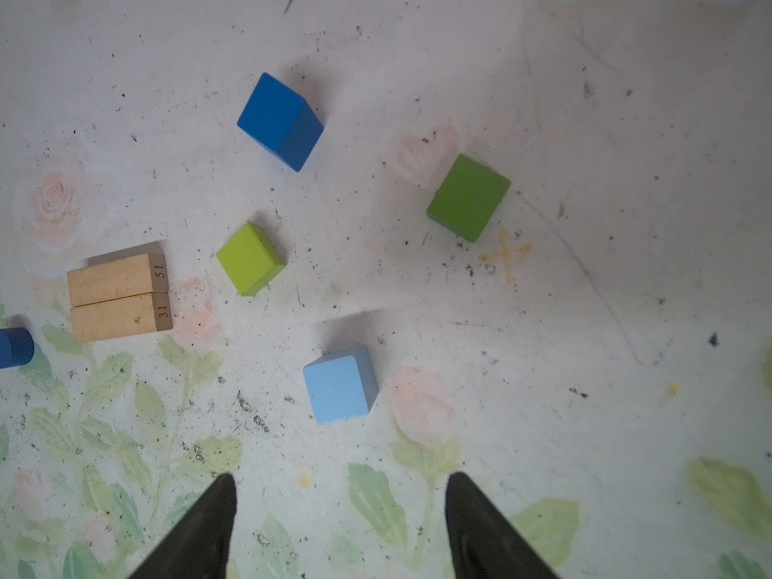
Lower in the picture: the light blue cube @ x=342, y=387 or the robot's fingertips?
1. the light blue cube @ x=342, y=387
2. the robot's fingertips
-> 2
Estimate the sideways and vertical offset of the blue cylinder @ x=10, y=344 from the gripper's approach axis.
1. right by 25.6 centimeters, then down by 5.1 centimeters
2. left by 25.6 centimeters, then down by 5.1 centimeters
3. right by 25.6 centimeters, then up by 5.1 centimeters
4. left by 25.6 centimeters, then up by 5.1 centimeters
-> 2
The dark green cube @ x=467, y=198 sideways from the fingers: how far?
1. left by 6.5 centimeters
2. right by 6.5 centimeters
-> 2
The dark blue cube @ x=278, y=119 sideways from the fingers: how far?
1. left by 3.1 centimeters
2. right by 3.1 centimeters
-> 1
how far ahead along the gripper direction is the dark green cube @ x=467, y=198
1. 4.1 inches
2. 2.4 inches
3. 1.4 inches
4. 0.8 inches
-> 1
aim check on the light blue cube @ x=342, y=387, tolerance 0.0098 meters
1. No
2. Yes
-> 1
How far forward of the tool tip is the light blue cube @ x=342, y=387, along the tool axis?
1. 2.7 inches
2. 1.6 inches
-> 1
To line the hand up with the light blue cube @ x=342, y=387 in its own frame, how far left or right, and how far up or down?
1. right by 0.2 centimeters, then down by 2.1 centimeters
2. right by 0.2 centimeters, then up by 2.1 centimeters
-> 1
